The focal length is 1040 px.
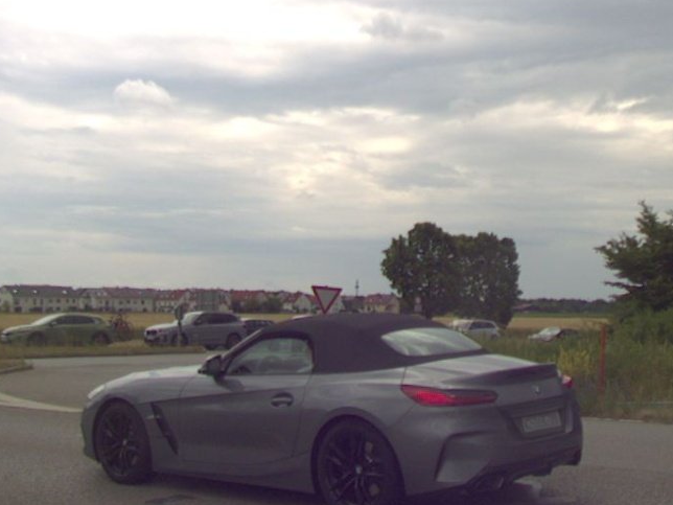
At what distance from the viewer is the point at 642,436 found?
5.64 meters

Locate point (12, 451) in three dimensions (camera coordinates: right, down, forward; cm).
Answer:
(-331, 198, 1064)

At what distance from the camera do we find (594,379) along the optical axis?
5.73 meters

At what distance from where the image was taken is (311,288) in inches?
1066

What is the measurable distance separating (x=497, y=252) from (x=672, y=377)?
2911 inches

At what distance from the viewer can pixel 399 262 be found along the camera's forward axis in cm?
7324

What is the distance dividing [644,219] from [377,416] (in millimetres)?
40639

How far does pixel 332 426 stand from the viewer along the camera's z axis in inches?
268

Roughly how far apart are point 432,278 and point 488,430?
6720cm

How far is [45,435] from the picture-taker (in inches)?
462

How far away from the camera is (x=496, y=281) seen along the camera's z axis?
7735 centimetres

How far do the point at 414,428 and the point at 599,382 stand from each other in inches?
47.4

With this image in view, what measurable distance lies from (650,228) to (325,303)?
885 inches

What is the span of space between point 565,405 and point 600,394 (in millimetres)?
199

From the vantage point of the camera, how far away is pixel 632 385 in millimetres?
5764

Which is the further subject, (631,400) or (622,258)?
(622,258)

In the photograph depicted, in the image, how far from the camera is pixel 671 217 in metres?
43.6

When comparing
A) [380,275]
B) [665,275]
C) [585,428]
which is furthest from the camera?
[380,275]

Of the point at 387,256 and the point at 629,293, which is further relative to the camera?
the point at 387,256

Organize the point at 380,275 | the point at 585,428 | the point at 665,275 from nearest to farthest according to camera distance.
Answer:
the point at 585,428 < the point at 665,275 < the point at 380,275

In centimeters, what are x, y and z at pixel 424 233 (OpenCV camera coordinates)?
(636, -129, 7431)

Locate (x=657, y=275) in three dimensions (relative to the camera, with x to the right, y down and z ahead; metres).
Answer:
(13.43, 0.97, 43.31)
